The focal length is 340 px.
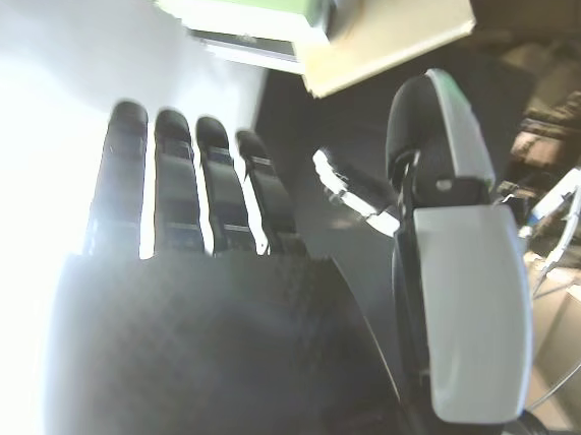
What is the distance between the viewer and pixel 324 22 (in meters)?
0.359

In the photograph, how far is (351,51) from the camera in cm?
38.2

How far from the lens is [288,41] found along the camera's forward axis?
16.22 inches

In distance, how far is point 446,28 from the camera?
335mm

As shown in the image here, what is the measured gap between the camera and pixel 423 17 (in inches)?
13.48

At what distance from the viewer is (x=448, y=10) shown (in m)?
0.332

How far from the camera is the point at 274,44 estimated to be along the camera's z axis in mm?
427

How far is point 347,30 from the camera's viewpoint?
38.1cm
